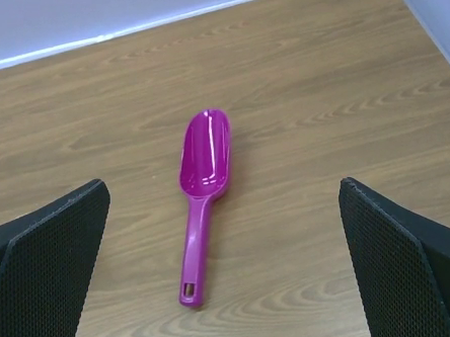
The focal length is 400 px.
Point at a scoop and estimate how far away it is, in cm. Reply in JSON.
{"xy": [204, 163], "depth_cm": 48.1}
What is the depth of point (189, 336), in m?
0.398
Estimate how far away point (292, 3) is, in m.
0.688
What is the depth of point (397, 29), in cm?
60.1
